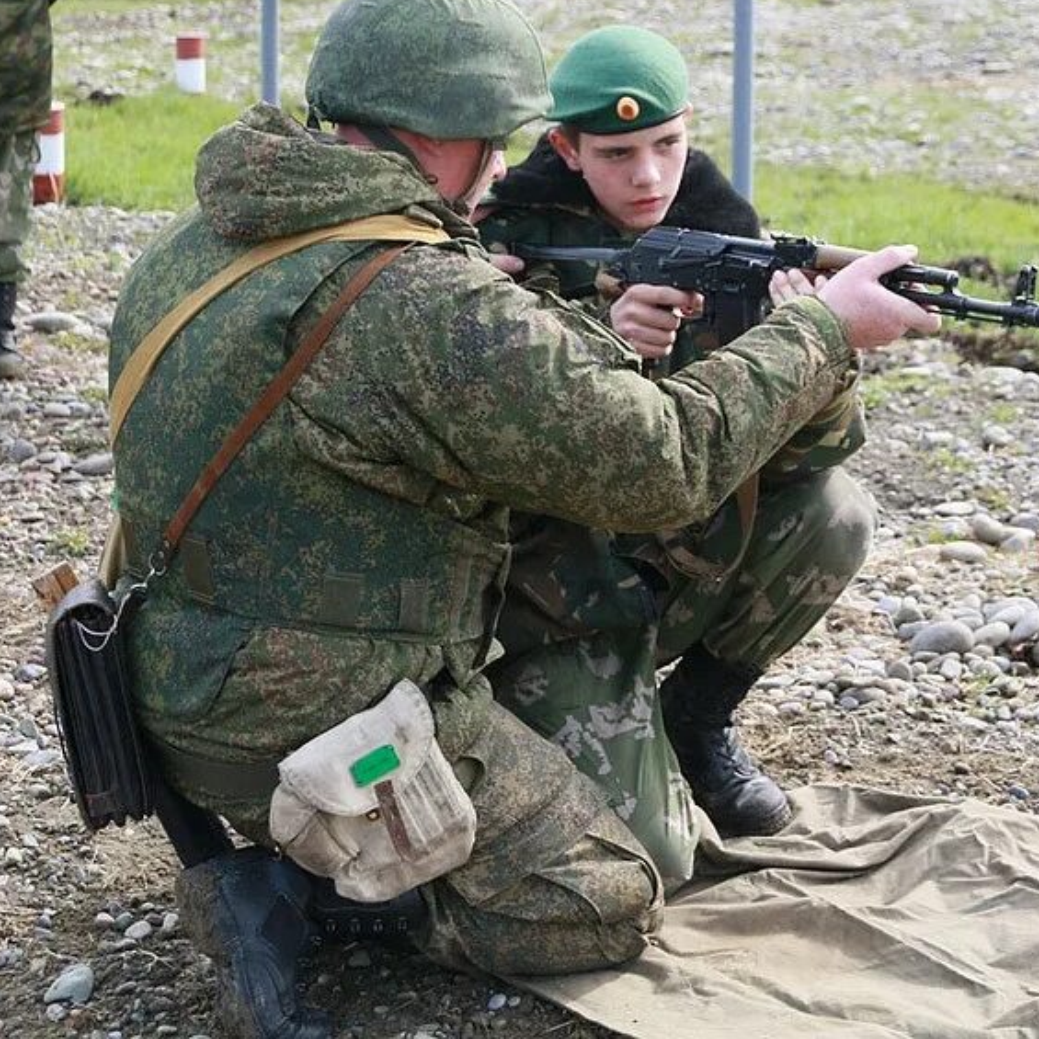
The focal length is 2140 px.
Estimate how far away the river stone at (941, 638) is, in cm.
547.7
